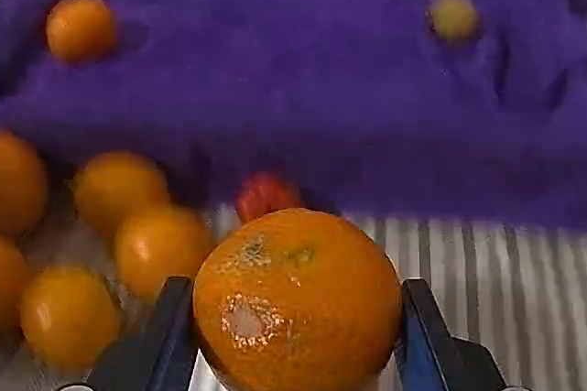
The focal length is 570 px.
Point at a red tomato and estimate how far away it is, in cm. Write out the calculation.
Position in the image: (266, 192)
Edge pixels: (233, 204), (294, 186)
Size in the image = √((294 - 233)² + (204 - 186)²) = 64 px
Real size ≈ 2.2 cm
Depth = focal length × real size / size in the image = 570 × 2.2 / 64 = 19.6 cm
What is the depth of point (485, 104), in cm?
23.3
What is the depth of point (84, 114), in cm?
21.5
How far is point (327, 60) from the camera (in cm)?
27.9
